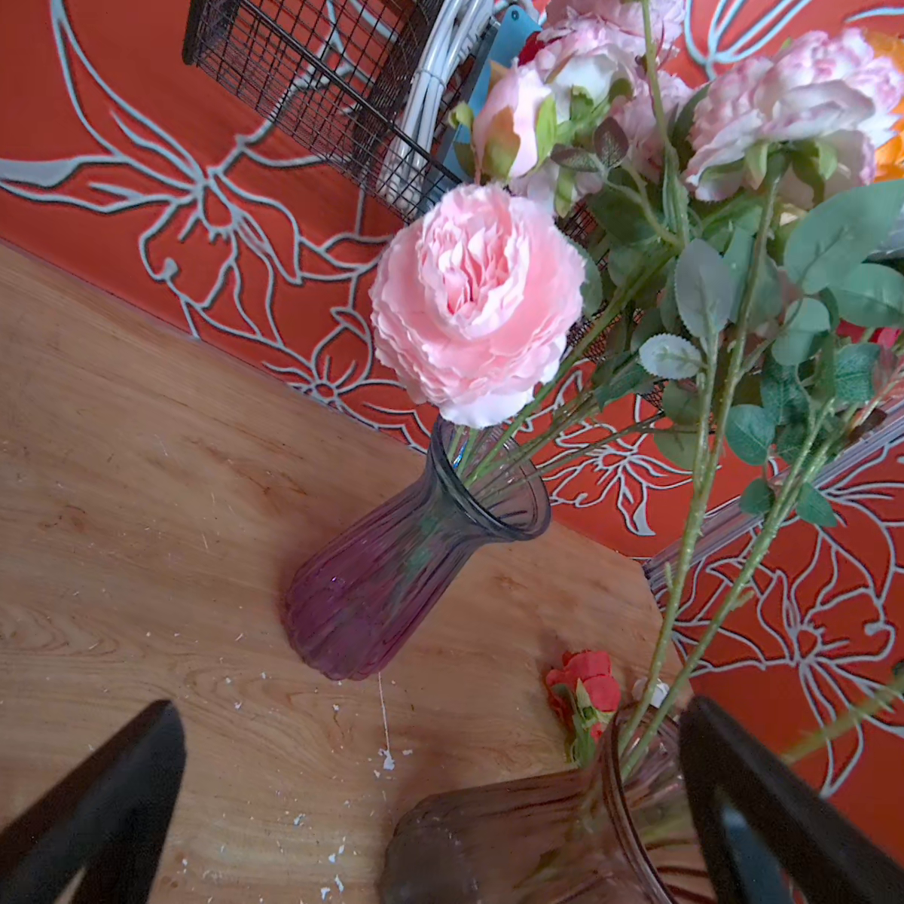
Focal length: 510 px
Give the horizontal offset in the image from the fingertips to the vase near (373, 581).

Left by 1.4 inches

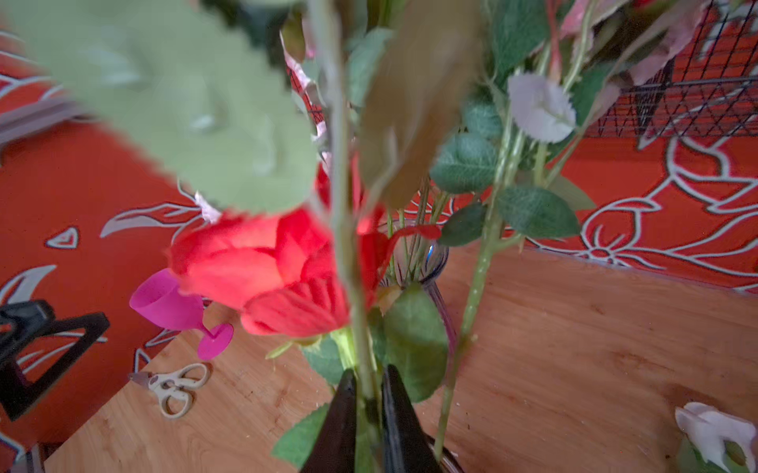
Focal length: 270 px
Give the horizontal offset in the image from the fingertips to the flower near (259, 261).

Left by 1.2 inches

